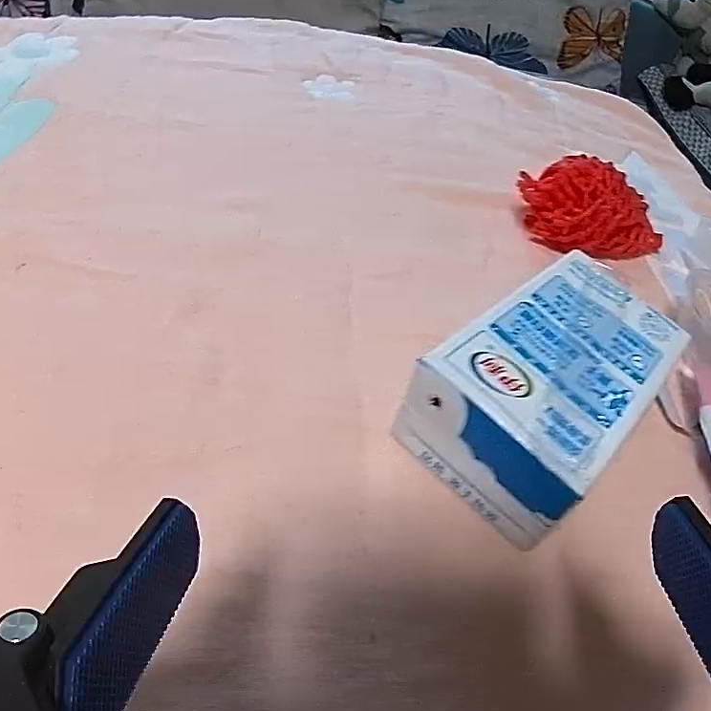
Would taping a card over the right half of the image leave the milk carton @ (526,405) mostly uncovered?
no

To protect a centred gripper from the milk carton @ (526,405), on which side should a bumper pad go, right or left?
right

